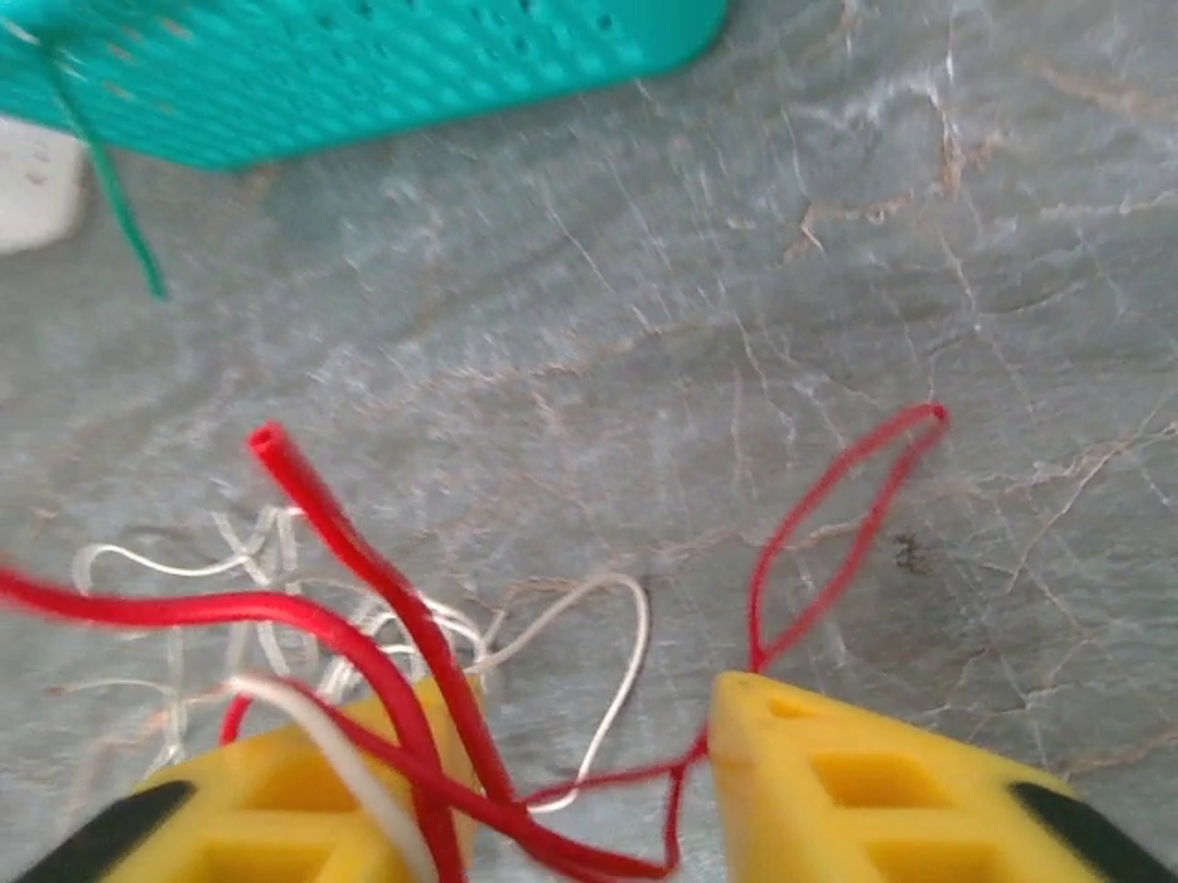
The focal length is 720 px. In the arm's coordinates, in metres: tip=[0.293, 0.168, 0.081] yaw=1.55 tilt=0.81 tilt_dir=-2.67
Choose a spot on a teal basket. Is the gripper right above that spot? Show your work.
Teal basket: pixel (210, 83)
Spot straight below the gripper: (738, 669)
Offset right in the image ≈ -0.112 m
Offset up in the image ≈ 0.141 m
Image right, in the arm's axes = (cos(yaw), sin(yaw)) = (cos(1.55), sin(1.55)) = (0.021, 1.000)
Image up, in the arm's axes = (-sin(yaw), cos(yaw)) = (-1.000, 0.021)
Move = offset right × image right + offset up × image up = -0.112 × (0.021, 1.000) + 0.141 × (-1.000, 0.021) = (-0.143, -0.109) m
Target = tip + move = (0.293, 0.168) + (-0.143, -0.109) = (0.150, 0.059) m
Length of the move = √((-0.143)² + (-0.109)²) = 0.180 m
Lined up (within 0.02 m)? 0.180 ≥ 0.02, so no
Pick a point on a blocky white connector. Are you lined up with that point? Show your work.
Blocky white connector: pixel (43, 164)
Spot straight below the gripper: (738, 669)
Offset right in the image ≈ -0.255 m
Offset up in the image ≈ 0.179 m
Image right, in the arm's axes = (cos(yaw), sin(yaw)) = (cos(1.55), sin(1.55)) = (0.021, 1.000)
Image up, in the arm's axes = (-sin(yaw), cos(yaw)) = (-1.000, 0.021)
Move = offset right × image right + offset up × image up = -0.255 × (0.021, 1.000) + 0.179 × (-1.000, 0.021) = (-0.184, -0.251) m
Target = tip + move = (0.293, 0.168) + (-0.184, -0.251) = (0.109, -0.083) m
Length of the move = √((-0.184)² + (-0.251)²) = 0.311 m
Lined up (within 0.02 m)? 0.311 ≥ 0.02, so no
